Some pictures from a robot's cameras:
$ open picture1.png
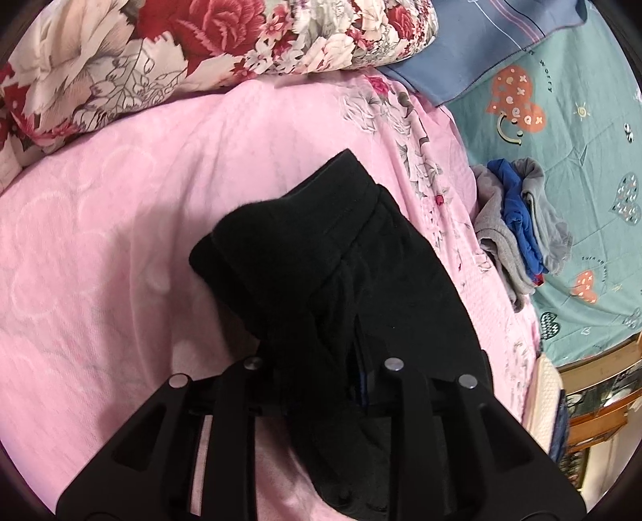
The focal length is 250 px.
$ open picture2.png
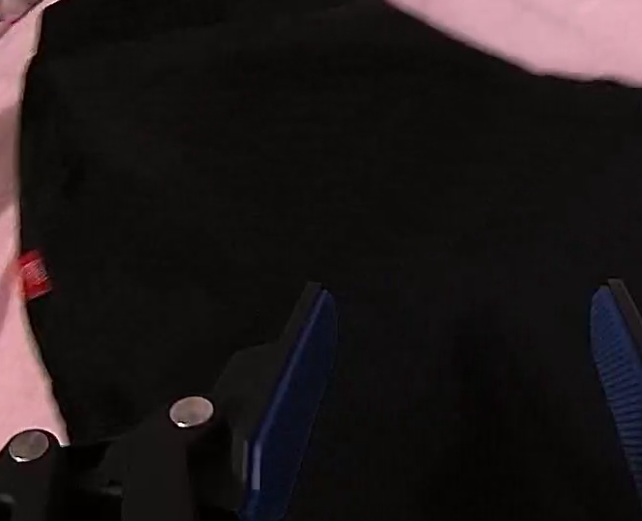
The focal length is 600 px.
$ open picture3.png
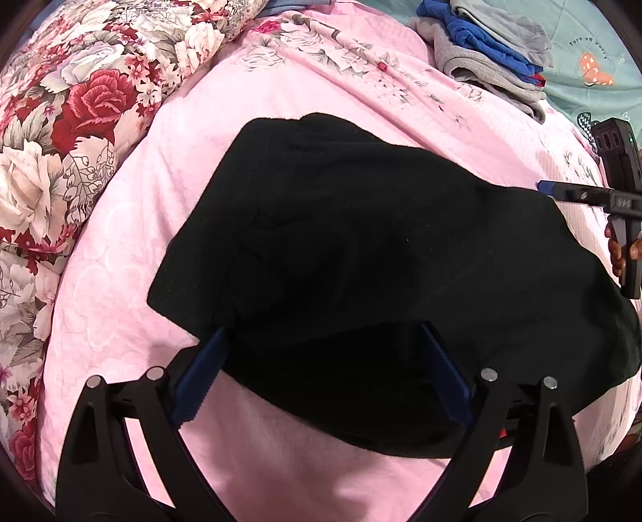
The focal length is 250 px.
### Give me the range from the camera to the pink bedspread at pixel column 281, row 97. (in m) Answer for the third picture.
0.192 m

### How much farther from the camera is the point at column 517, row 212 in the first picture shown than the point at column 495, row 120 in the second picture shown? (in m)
0.085 m

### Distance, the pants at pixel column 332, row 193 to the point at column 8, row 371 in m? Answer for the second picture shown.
0.179 m

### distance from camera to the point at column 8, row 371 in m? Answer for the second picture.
0.249 m

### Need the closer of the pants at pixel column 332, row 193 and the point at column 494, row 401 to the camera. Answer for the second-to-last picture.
the point at column 494, row 401

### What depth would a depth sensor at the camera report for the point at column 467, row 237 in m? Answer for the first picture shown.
0.318 m

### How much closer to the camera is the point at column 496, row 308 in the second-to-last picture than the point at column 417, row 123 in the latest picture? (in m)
0.038 m

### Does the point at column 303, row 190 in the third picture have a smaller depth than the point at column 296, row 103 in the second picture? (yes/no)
yes

